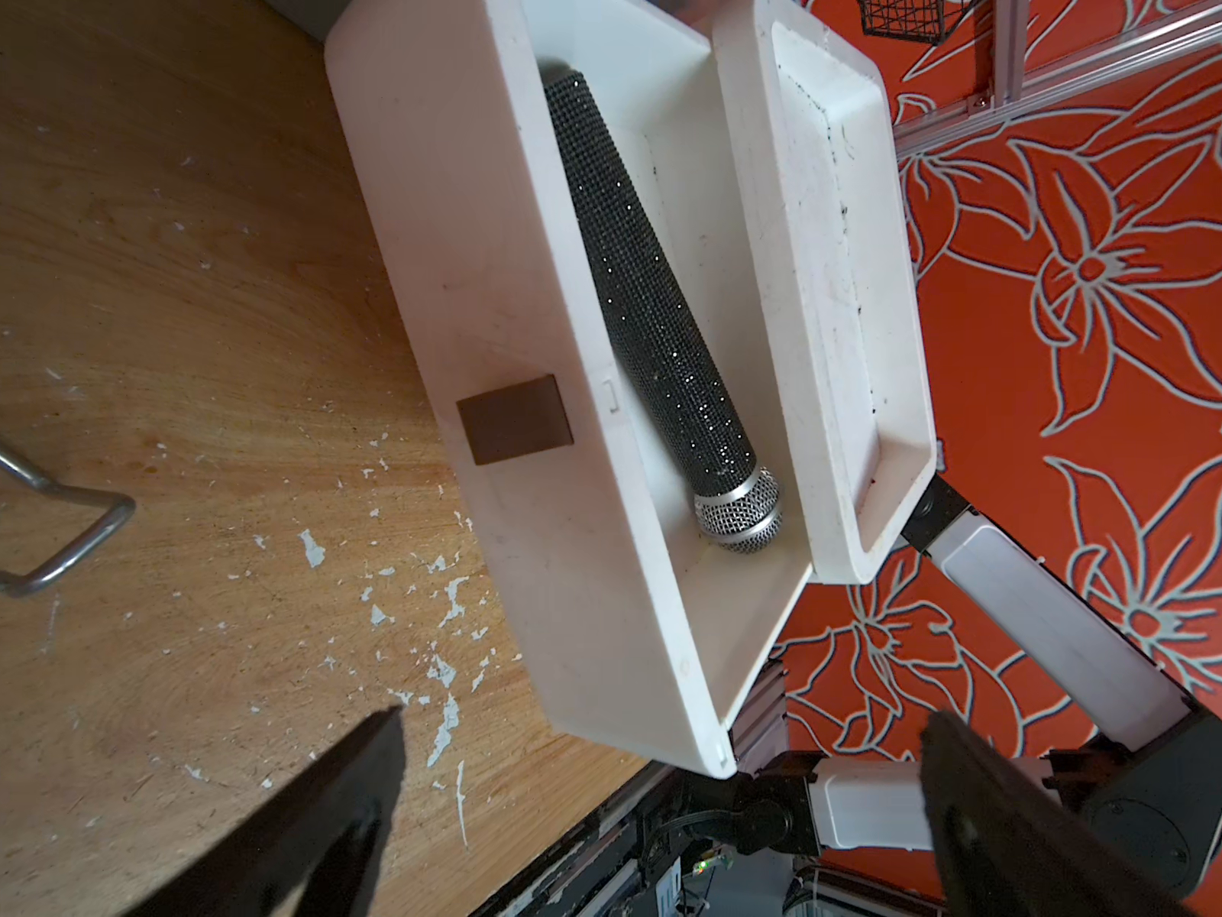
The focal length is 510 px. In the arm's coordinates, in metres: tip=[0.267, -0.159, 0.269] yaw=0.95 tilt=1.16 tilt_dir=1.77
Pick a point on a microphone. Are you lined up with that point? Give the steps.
Microphone: pixel (654, 332)
Going straight down, the gripper lands at: (173, 654)
Offset right in the picture ≈ 0.089 m
Offset up in the picture ≈ 0.129 m
Picture right, in the arm's axes = (cos(yaw), sin(yaw)) = (cos(0.95), sin(0.95)) = (0.582, 0.813)
Picture up, in the arm's axes = (-sin(yaw), cos(yaw)) = (-0.813, 0.582)
Move = offset right × picture right + offset up × picture up = 0.089 × (0.582, 0.813) + 0.129 × (-0.813, 0.582) = (-0.053, 0.147) m
New position = tip + move = (0.267, -0.159) + (-0.053, 0.147) = (0.214, -0.012) m
Length of the move = √((-0.053)² + 0.147²) = 0.156 m
Lined up (within 0.02 m)? 0.156 ≥ 0.02, so no
